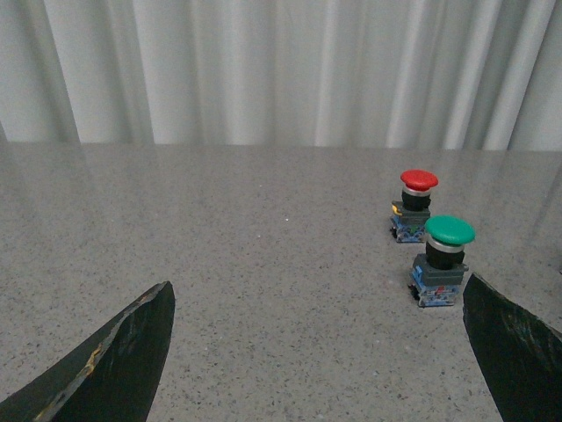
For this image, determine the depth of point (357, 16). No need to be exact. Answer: 58 cm
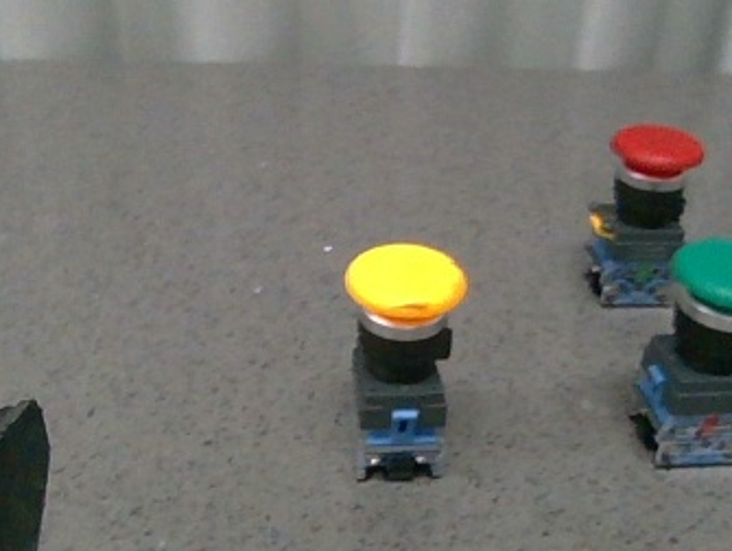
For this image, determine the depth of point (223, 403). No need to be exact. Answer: 33 cm
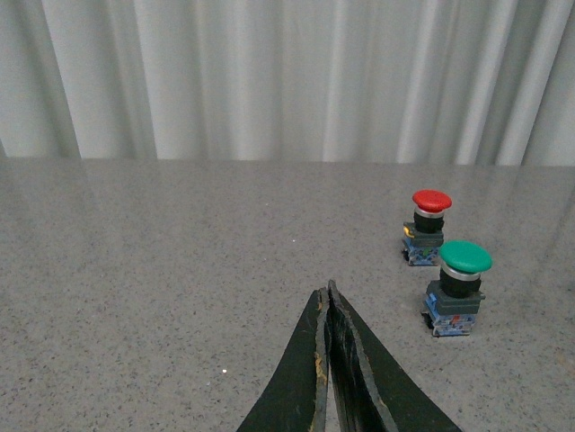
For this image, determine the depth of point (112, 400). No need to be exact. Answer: 24 cm
